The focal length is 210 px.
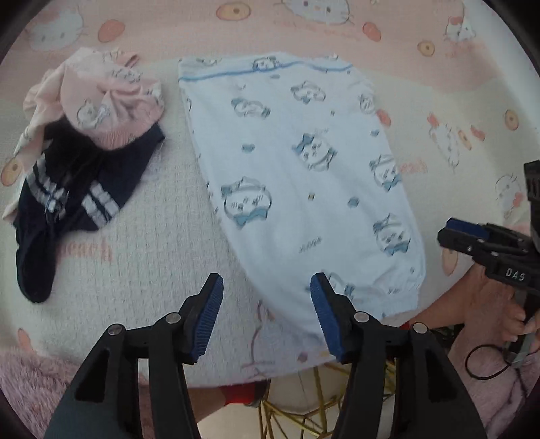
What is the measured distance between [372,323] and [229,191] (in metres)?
0.14

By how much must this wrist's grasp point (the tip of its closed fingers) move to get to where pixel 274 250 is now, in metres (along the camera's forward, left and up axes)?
(0.036, -0.007, 0.014)

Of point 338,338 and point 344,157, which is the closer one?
point 338,338

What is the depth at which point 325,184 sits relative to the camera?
188 millimetres

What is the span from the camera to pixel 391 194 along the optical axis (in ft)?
0.65

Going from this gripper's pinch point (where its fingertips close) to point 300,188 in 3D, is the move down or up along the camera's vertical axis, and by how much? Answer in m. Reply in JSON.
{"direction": "up", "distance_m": 0.068}

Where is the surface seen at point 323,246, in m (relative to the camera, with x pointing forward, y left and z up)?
(0.174, -0.049, -0.018)

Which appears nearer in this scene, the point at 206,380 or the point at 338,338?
the point at 338,338

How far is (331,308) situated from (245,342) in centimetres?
10.4

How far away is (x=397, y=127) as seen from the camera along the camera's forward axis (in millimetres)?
231

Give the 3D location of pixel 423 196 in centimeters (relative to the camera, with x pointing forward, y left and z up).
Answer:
(21.8, -21.0, 3.8)

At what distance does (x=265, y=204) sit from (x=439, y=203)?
0.841 feet

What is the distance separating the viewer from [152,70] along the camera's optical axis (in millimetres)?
198

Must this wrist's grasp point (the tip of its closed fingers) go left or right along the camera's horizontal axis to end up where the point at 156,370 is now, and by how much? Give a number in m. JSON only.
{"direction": "left", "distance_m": 0.036}

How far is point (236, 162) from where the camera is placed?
17.8cm

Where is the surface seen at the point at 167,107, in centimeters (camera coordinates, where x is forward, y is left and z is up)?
(18.6, 11.1, 13.2)

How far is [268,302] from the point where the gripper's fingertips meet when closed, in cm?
4.0

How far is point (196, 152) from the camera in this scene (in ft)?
0.58

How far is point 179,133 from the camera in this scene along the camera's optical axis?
0.18 m

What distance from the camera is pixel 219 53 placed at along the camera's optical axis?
213mm

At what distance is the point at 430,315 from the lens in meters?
0.20

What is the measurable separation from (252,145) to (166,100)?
0.12 m

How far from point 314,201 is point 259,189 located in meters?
0.05

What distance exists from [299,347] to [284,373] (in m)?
0.03

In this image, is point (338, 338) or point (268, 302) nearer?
point (338, 338)
